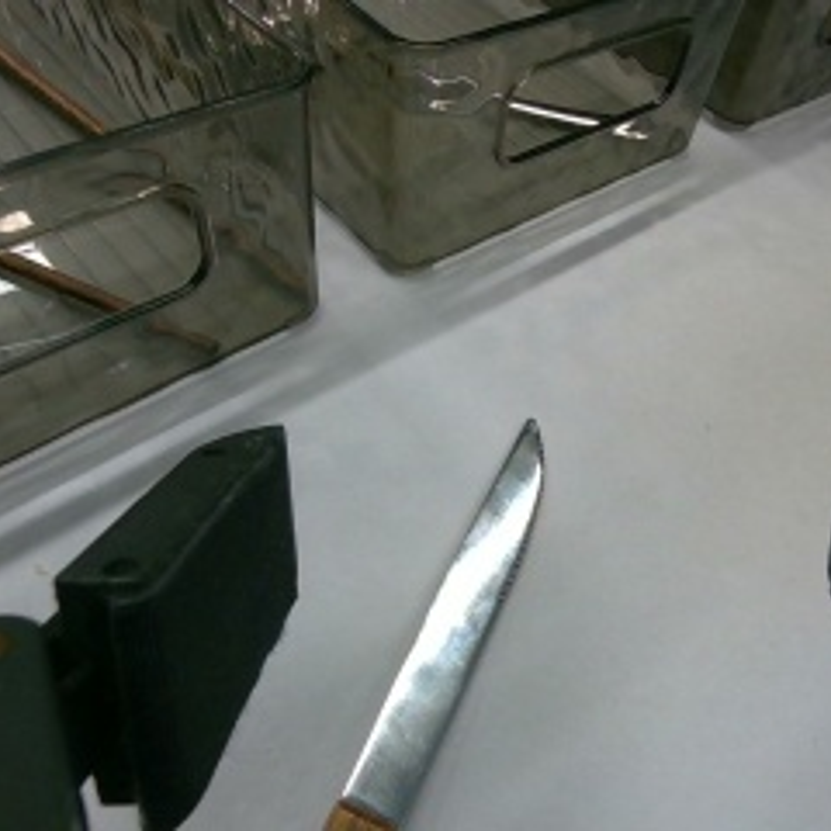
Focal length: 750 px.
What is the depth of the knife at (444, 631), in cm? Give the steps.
Actual size ~ 1.4 cm
Endpoints: (424, 622), (481, 649)
Size in pixels = sqrt((481 - 424)**2 + (649 - 622)**2) = 63 px
Distance from the camera = focal length * actual size / size in pixels = 750 * 1.4 / 63 = 16.7 cm
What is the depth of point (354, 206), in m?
0.237
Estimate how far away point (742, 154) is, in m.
0.316
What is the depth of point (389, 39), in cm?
18.3
